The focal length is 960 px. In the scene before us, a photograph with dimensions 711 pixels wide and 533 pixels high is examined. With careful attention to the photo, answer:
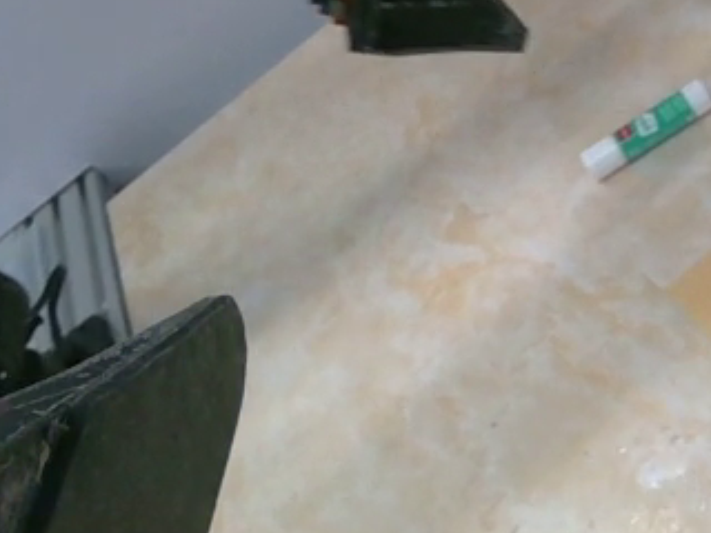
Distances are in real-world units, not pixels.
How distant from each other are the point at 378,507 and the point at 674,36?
335 millimetres

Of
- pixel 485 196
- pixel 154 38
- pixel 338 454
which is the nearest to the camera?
pixel 338 454

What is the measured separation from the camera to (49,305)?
0.836 meters

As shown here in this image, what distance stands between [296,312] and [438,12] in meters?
0.275

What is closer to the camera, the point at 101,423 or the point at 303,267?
the point at 101,423

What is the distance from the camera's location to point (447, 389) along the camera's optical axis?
538 mm

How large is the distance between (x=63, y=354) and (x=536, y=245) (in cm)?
38.1

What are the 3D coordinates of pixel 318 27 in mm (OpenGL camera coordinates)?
(-32, 225, -916)

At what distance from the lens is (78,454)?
0.104 m

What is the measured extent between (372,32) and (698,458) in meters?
0.241

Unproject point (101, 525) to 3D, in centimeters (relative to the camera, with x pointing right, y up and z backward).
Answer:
(-2.5, -2.6, -10.9)

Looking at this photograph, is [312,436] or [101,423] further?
[312,436]

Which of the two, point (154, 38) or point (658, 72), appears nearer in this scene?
point (658, 72)

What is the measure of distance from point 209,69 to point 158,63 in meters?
0.045

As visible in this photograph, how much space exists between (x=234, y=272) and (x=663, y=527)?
1.281ft

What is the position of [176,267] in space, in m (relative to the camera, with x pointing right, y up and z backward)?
(-0.129, 0.001, -0.769)

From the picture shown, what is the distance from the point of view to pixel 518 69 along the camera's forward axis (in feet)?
2.153

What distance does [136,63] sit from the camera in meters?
0.890

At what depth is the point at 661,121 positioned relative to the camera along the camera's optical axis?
0.524 metres

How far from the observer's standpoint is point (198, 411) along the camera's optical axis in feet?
0.445

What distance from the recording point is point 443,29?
0.436 meters

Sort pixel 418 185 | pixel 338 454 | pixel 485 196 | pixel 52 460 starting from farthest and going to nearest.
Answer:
1. pixel 418 185
2. pixel 485 196
3. pixel 338 454
4. pixel 52 460

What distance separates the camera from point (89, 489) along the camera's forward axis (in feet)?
0.350
